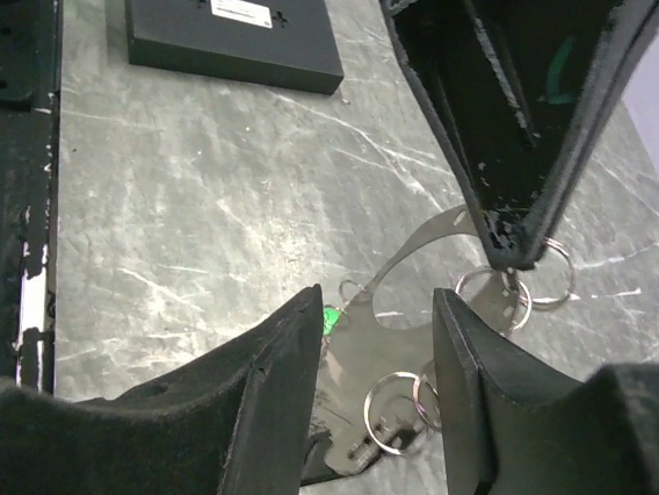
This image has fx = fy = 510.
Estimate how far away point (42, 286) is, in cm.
26.2
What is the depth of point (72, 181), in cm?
29.3
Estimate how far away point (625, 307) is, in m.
0.532
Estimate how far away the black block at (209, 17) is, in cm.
38.2
